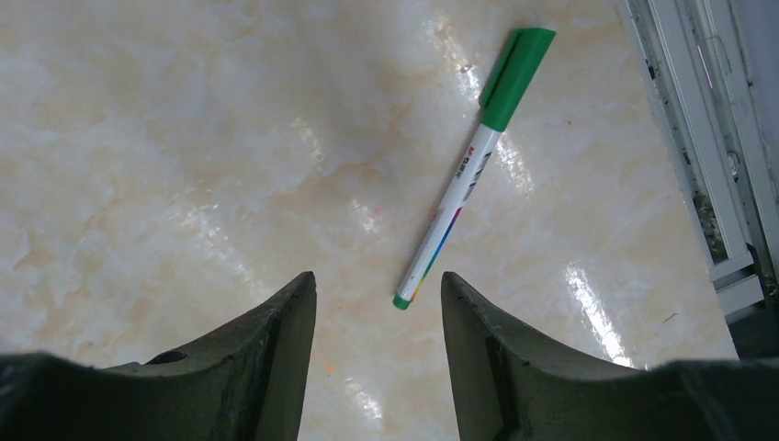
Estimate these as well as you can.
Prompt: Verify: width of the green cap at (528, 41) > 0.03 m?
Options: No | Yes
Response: No

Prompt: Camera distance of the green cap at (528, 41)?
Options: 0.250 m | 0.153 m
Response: 0.153 m

